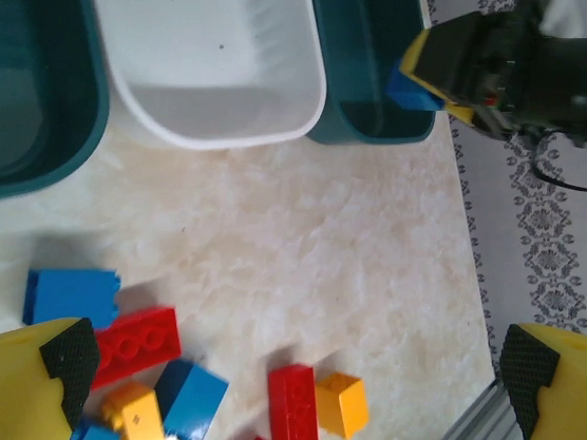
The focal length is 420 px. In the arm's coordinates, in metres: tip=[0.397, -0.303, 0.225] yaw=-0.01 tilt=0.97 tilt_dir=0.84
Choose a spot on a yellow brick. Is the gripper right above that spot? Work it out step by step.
Yellow brick: at (130, 410)
Spot straight below the gripper: (69, 303)
Offset right in the picture ≈ 0.038 m
Offset up in the picture ≈ -0.060 m
Picture right, in the arm's axes = (cos(yaw), sin(yaw)) = (cos(-0.01), sin(-0.01)) = (1.000, -0.010)
Picture up, in the arm's axes = (-sin(yaw), cos(yaw)) = (0.010, 1.000)
Move = offset right × picture right + offset up × picture up = 0.038 × (1.000, -0.010) + (-0.060) × (0.010, 1.000) = (0.037, -0.060) m
New position = tip + move = (0.397, -0.303) + (0.037, -0.060) = (0.434, -0.363) m
Length of the move = √(0.037² + (-0.060)²) = 0.070 m
Lined up (within 0.02 m)? 0.070 ≥ 0.02, so no
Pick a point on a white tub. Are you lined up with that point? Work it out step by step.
White tub: at (205, 13)
Spot straight below the gripper: (69, 303)
Offset right in the picture ≈ 0.079 m
Offset up in the picture ≈ 0.221 m
Picture right, in the arm's axes = (cos(yaw), sin(yaw)) = (cos(-0.01), sin(-0.01)) = (1.000, -0.010)
Picture up, in the arm's axes = (-sin(yaw), cos(yaw)) = (0.010, 1.000)
Move = offset right × picture right + offset up × picture up = 0.079 × (1.000, -0.010) + 0.221 × (0.010, 1.000) = (0.081, 0.220) m
New position = tip + move = (0.397, -0.303) + (0.081, 0.220) = (0.478, -0.083) m
Length of the move = √(0.081² + 0.220²) = 0.234 m
Lined up (within 0.02 m)? 0.234 ≥ 0.02, so no
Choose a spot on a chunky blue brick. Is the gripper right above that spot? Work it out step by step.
Chunky blue brick: at (191, 393)
Spot straight below the gripper: (69, 303)
Offset right in the picture ≈ 0.076 m
Offset up in the picture ≈ -0.056 m
Picture right, in the arm's axes = (cos(yaw), sin(yaw)) = (cos(-0.01), sin(-0.01)) = (1.000, -0.010)
Picture up, in the arm's axes = (-sin(yaw), cos(yaw)) = (0.010, 1.000)
Move = offset right × picture right + offset up × picture up = 0.076 × (1.000, -0.010) + (-0.056) × (0.010, 1.000) = (0.075, -0.057) m
New position = tip + move = (0.397, -0.303) + (0.075, -0.057) = (0.472, -0.360) m
Length of the move = √(0.075² + (-0.057)²) = 0.094 m
Lined up (within 0.02 m)? 0.094 ≥ 0.02, so no
